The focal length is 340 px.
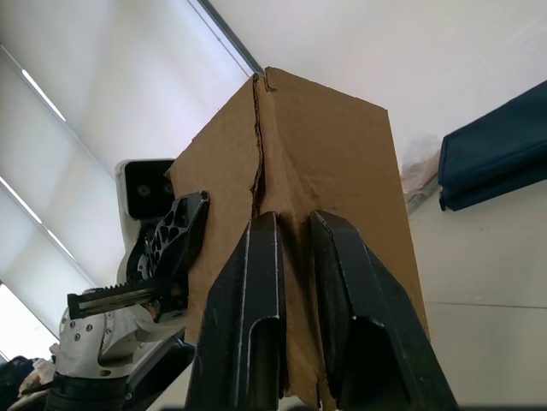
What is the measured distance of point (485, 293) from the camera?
32.6cm

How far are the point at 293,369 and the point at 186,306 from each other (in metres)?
0.11

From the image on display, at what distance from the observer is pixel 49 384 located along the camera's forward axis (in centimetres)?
25.6

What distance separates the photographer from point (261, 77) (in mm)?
107

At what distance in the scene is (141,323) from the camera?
9.75 inches

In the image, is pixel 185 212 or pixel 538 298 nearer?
pixel 185 212

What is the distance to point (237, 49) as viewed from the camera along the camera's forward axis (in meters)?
1.02

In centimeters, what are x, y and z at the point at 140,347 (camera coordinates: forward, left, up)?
(27.7, 11.1, -12.1)

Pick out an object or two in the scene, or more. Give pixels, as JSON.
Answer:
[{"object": "blinds", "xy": [85, 129]}]

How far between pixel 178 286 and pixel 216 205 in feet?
0.22

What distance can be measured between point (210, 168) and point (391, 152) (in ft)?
0.26

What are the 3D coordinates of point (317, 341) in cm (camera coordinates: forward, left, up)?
(8.6, -1.1, -3.6)

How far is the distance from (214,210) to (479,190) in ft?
1.62

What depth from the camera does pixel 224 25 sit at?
1024 millimetres

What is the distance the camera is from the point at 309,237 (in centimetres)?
9.8

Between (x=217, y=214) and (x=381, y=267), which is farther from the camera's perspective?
(x=217, y=214)

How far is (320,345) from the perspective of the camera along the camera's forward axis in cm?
8.5

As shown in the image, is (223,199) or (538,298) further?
(538,298)
